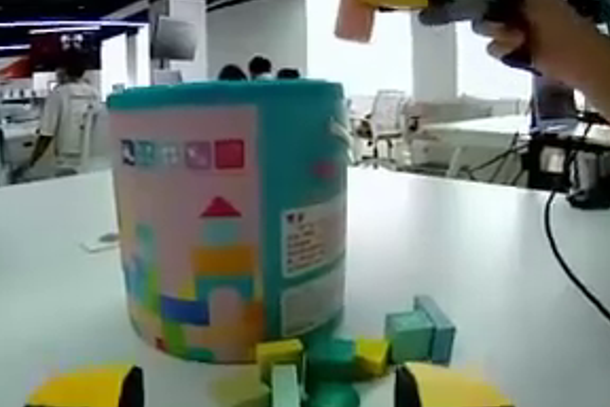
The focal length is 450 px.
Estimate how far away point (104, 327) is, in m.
0.368
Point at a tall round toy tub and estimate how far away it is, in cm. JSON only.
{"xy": [231, 168], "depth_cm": 28.6}
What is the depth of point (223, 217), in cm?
29.3
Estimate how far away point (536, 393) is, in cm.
23.9
